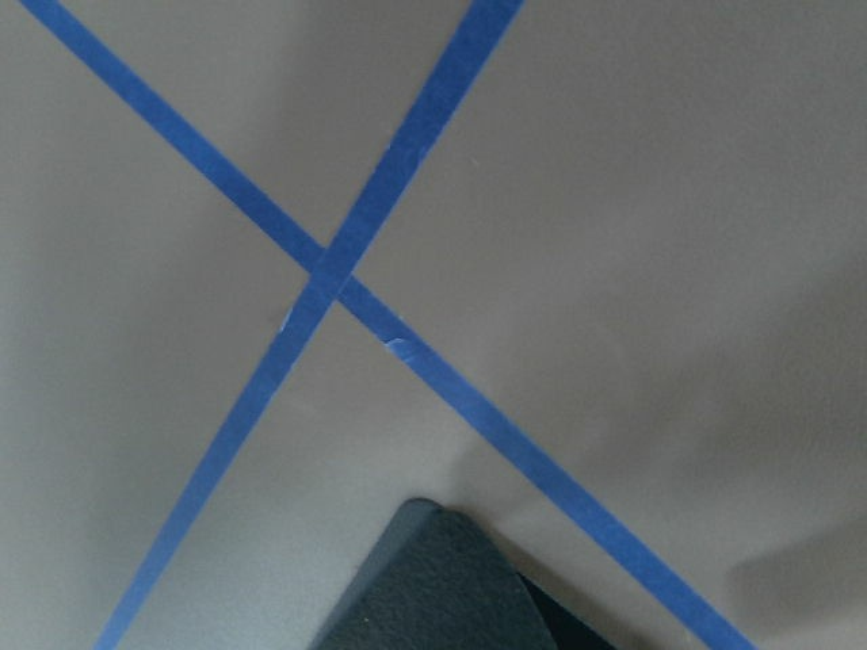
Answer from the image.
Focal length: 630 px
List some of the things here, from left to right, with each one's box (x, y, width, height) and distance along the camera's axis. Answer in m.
1. blue tape strip: [22, 0, 733, 650], 0.174 m
2. blue tape strip: [39, 0, 480, 650], 0.142 m

